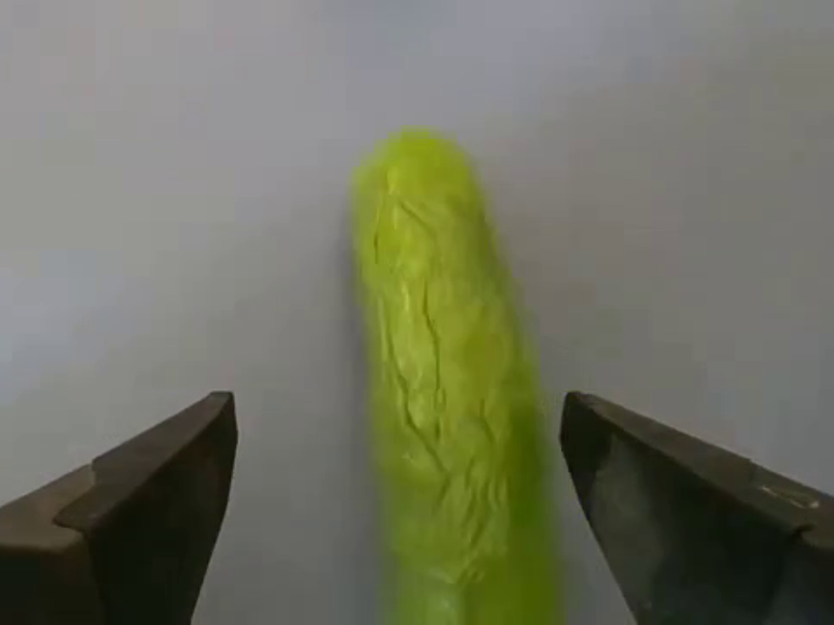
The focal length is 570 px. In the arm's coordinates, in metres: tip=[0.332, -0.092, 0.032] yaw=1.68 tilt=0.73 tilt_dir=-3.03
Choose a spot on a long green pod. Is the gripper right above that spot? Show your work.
Long green pod: at (450, 382)
Going straight down, the gripper lands at: (399, 425)
Gap right in the picture ≈ 0.011 m
Gap up in the picture ≈ 0.009 m
Picture right, in the arm's axes = (cos(yaw), sin(yaw)) = (cos(1.68), sin(1.68)) = (-0.109, 0.994)
Picture up, in the arm's axes = (-sin(yaw), cos(yaw)) = (-0.994, -0.109)
Move = gap right × picture right + gap up × picture up = 0.011 × (-0.109, 0.994) + 0.009 × (-0.994, -0.109) = (-0.010, 0.010) m
Target = tip + move = (0.332, -0.092) + (-0.010, 0.010) = (0.322, -0.082) m
Length of the move = √((-0.010)² + 0.010²) = 0.014 m
Lined up (within 0.02 m)? 0.014 < 0.02, so yes
